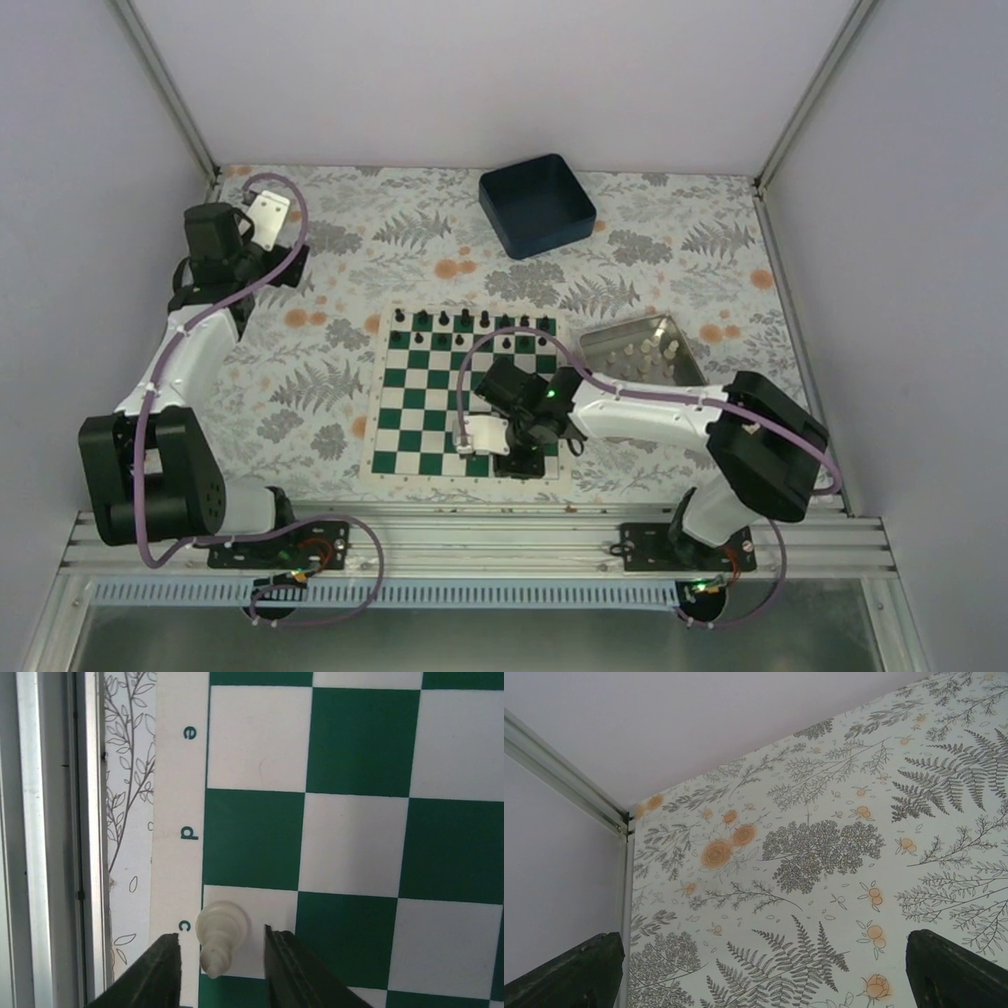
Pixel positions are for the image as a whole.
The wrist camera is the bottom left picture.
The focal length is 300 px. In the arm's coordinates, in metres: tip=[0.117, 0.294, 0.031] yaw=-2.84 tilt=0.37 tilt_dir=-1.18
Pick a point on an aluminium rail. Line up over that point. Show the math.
Aluminium rail: at (8, 841)
Spot straight below the gripper: (230, 931)
Offset right in the image ≈ -0.091 m
Offset up in the image ≈ 0.034 m
Image right, in the arm's axes = (cos(yaw), sin(yaw)) = (cos(-2.84), sin(-2.84)) = (-0.955, -0.297)
Image up, in the arm's axes = (-sin(yaw), cos(yaw)) = (0.297, -0.955)
Move = offset right * image right + offset up * image up = -0.091 * (-0.955, -0.297) + 0.034 * (0.297, -0.955) = (0.097, -0.005) m
Target = tip + move = (0.117, 0.294) + (0.097, -0.005) = (0.214, 0.289) m
Distance to move = sqrt(0.097^2 + (-0.005)^2) = 0.097 m
Lined up before moving (within 0.02 m)? 0.097 >= 0.02, so no
